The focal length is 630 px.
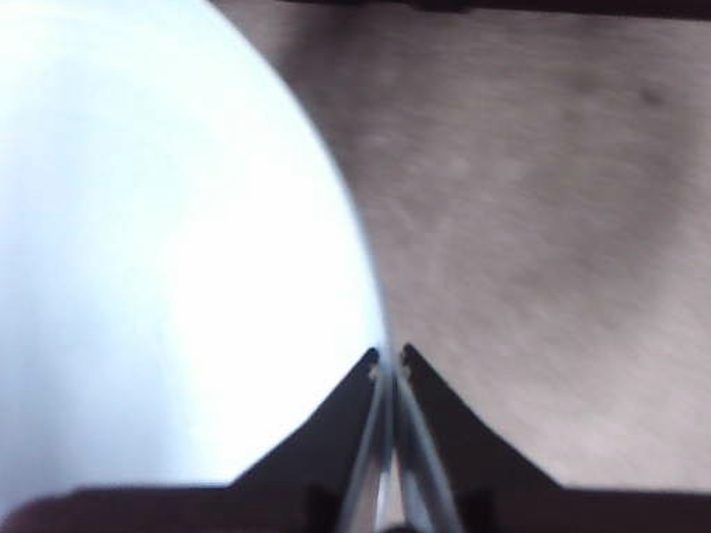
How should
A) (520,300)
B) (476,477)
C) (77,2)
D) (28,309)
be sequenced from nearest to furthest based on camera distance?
(476,477), (77,2), (28,309), (520,300)

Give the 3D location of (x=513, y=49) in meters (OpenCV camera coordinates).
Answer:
(0.064, -0.088, 0.250)

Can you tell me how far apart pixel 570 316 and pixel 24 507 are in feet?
0.62

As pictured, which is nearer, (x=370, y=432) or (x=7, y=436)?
(x=370, y=432)

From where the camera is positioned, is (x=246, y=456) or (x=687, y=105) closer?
(x=246, y=456)

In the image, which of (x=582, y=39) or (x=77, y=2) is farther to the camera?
(x=582, y=39)

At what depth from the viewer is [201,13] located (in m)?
0.15

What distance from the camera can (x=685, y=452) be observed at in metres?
0.22

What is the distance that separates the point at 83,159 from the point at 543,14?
177 mm

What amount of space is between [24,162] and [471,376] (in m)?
0.18

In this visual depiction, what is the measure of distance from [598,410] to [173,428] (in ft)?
0.50

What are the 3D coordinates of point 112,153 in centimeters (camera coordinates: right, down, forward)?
(-6.5, -3.1, 17.4)

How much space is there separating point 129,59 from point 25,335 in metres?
0.09

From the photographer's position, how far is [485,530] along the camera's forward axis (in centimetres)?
6.2

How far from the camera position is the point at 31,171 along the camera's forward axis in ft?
0.60

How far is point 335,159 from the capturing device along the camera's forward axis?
0.29 meters

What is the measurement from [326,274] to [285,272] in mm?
12

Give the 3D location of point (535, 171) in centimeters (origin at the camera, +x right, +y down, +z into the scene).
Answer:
(7.1, -3.8, 24.6)

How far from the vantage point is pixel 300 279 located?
0.513ft

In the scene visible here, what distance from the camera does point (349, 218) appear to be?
0.481ft

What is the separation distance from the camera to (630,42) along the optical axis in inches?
8.98

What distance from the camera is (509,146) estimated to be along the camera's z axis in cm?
25.1

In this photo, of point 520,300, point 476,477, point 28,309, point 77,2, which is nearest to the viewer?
point 476,477
